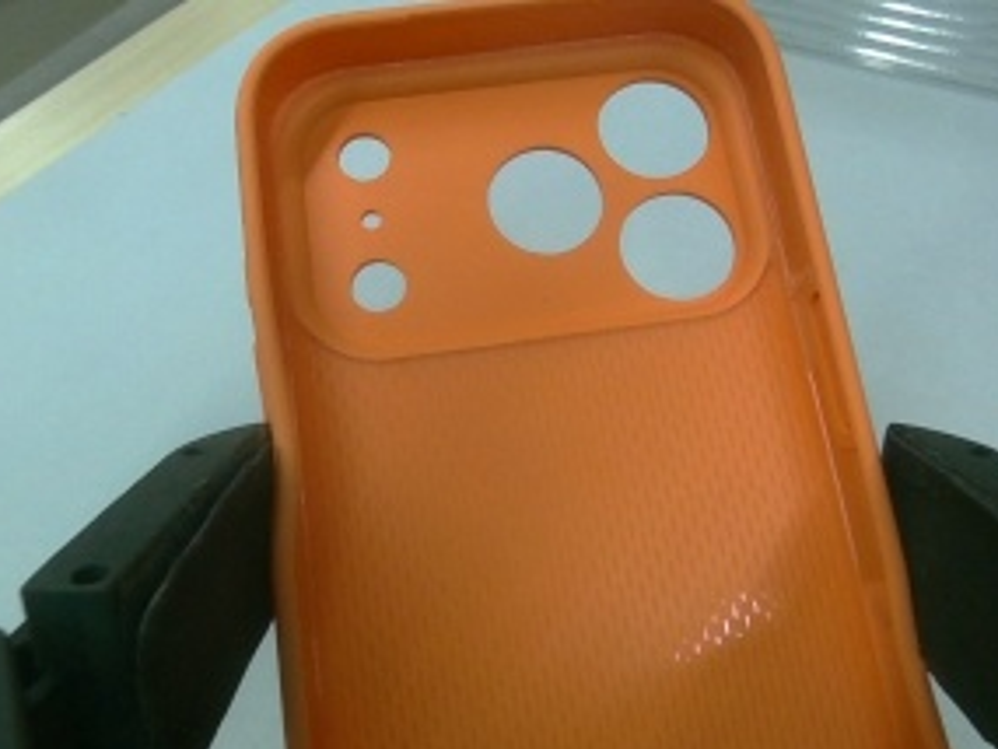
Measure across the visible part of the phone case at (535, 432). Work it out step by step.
Actual size ≈ 6.4 cm
Opposite edges: (277, 454), (864, 406)
Apparent size = √((864 − 277)² + (454 − 406)²) = 589 px
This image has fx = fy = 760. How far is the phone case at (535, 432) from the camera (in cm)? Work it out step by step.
Depth = focal length × actual size ÷ apparent size = 760 × 6.4 ÷ 589 = 8.3 cm
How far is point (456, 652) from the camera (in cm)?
8.1
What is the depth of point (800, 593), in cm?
8.3
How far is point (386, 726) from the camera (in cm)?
7.9
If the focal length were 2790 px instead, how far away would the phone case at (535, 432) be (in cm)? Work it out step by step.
Depth = focal length × actual size ÷ apparent size = 2790 × 6.4 ÷ 589 = 30.3 cm
